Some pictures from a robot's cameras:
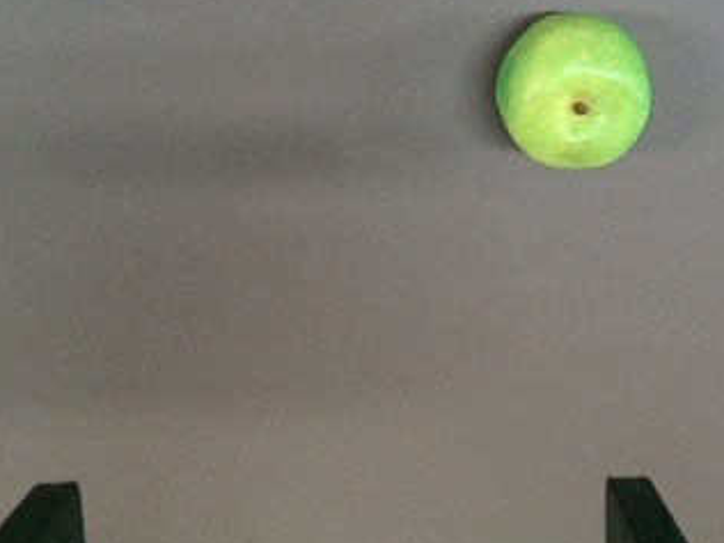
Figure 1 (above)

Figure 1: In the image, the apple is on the right.
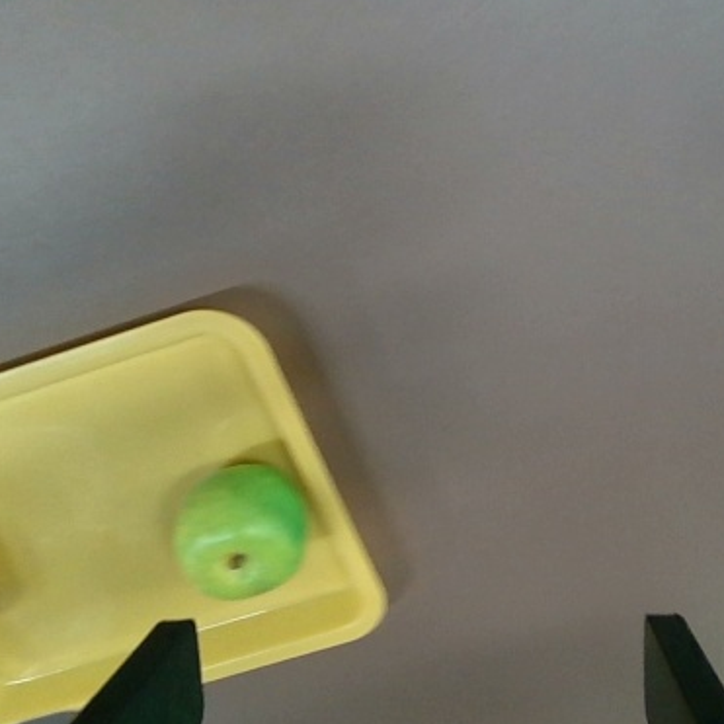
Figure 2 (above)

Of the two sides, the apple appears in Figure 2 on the left.
